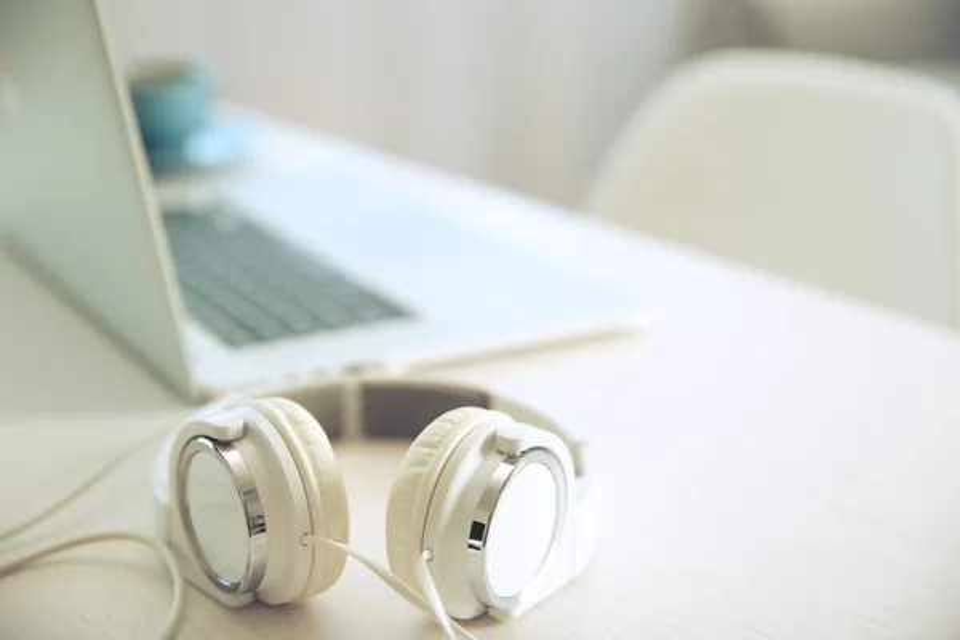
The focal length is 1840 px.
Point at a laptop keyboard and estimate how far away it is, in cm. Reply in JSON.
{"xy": [263, 282], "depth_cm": 101.2}
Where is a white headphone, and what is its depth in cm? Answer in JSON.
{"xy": [437, 501], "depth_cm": 65.3}
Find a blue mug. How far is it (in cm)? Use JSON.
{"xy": [172, 106], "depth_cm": 132.9}
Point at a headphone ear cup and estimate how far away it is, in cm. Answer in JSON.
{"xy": [314, 487], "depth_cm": 66.6}
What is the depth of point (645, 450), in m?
0.817
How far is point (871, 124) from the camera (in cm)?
125.1
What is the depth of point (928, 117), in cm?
119.8
